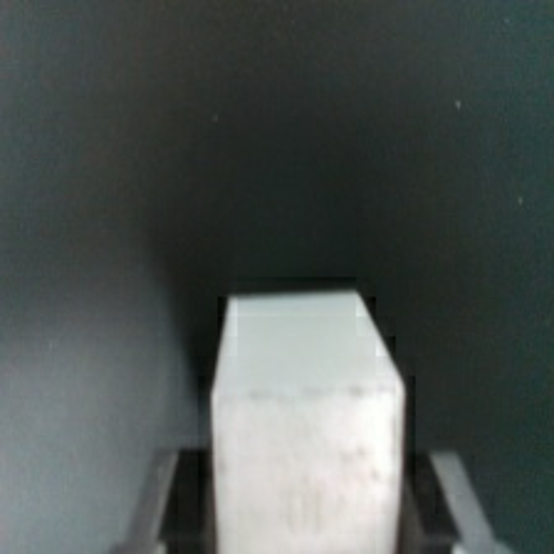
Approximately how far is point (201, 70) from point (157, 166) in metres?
0.015

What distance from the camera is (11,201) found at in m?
0.078

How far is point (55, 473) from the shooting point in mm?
92

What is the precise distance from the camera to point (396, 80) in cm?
9.0

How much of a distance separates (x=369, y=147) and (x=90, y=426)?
75 mm

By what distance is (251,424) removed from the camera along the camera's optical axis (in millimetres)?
61

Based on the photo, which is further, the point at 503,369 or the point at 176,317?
the point at 503,369

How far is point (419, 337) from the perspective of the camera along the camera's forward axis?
107mm

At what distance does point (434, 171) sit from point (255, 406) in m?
0.061

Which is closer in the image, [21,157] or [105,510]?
[21,157]

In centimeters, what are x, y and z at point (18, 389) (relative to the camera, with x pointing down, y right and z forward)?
(1.4, -5.8, 8.6)

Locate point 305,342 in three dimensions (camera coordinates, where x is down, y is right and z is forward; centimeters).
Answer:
(0.7, 0.4, 7.1)

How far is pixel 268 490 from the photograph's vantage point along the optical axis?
0.208ft

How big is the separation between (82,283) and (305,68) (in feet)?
0.179

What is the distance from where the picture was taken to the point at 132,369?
0.299 ft

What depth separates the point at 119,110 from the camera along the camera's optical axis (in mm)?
79

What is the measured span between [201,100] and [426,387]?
0.247 ft

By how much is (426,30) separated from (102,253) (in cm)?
7.7

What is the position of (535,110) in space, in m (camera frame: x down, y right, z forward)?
(-0.023, 0.065, 0.099)

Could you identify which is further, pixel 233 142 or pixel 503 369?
pixel 503 369

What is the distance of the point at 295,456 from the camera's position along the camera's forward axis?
6.3cm
